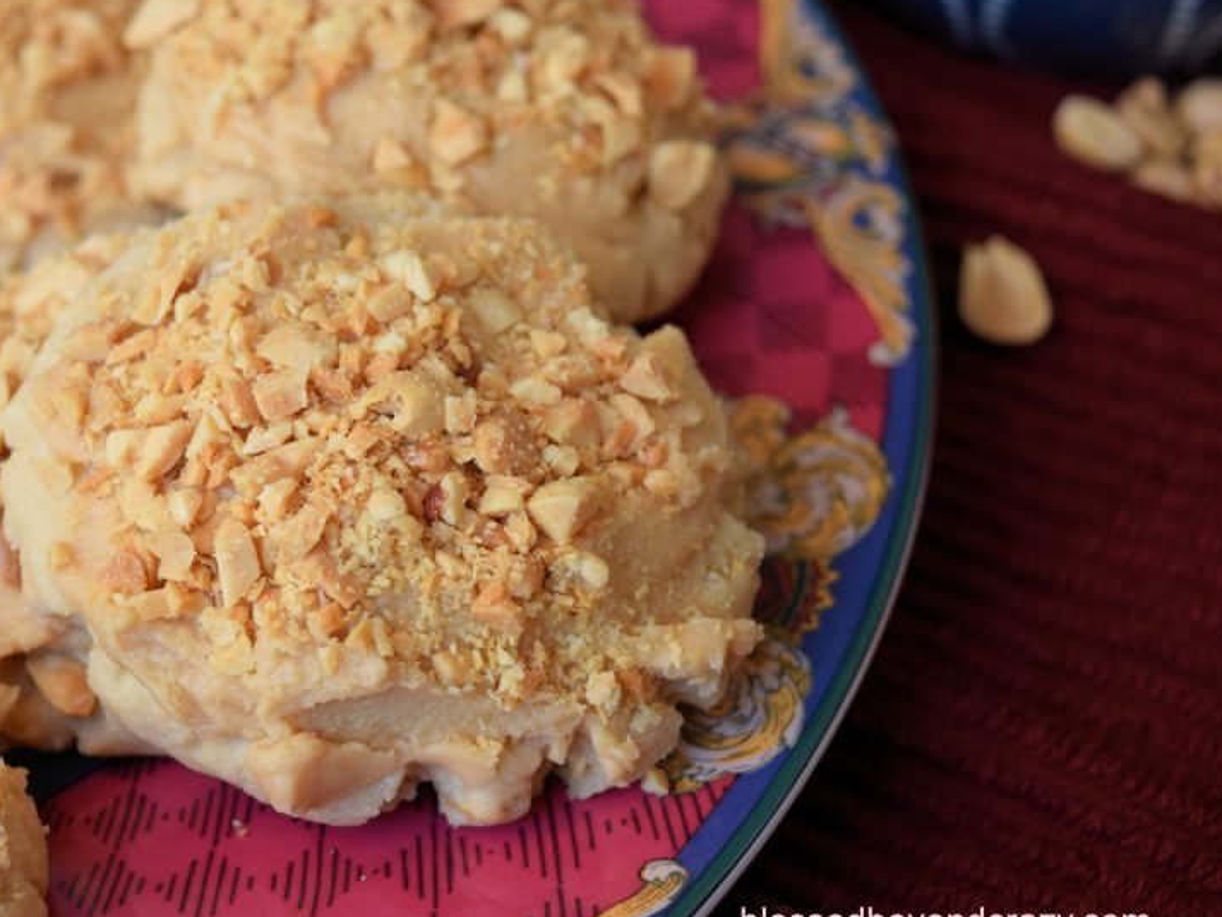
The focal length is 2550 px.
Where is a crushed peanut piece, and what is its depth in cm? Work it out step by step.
Pixel: (1005, 293)
Opposite edges: (976, 244), (1030, 343)
Apparent size = sqrt((1030 - 976)^2 + (343 - 244)^2) = 113 px
True size: about 1.2 cm
Distance = focal length * true size / apparent size = 2550 * 1.2 / 113 = 27.1 cm
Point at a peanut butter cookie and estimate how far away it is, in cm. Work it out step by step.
Pixel: (381, 508)
Opposite edges: (17, 391), (754, 629)
Apparent size = sqrt((754 - 17)^2 + (629 - 391)^2) = 774 px
True size: about 6.3 cm
Distance = focal length * true size / apparent size = 2550 * 6.3 / 774 = 20.8 cm
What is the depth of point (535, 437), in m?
0.210
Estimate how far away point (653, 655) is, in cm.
20.8
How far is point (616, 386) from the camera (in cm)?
21.5
